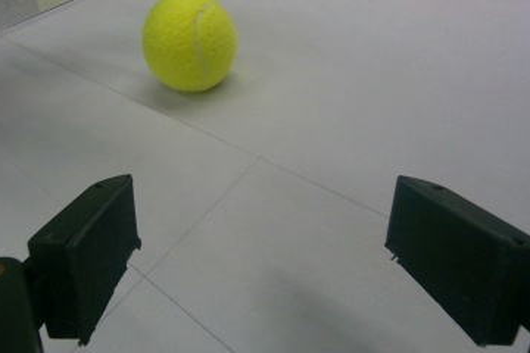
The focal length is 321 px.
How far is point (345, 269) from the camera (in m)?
0.142
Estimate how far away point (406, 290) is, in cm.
13.4
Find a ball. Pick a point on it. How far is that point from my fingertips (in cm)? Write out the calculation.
Where the fingertips would meet: pixel (257, 194), depth ≈ 11.2 cm
Ball: pixel (189, 44), depth ≈ 20.2 cm
Ahead = object depth − fingertip depth = 20.2 − 11.2 = 9.0 cm
Right of the fingertips ≈ -3.6 cm
Down from the fingertips ≈ -9.0 cm
Total distance = √(ahead² + right² + down²) = √(9.0² + (-3.6)² + (-9.0)²) = 13.2 cm
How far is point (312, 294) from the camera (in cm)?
13.6
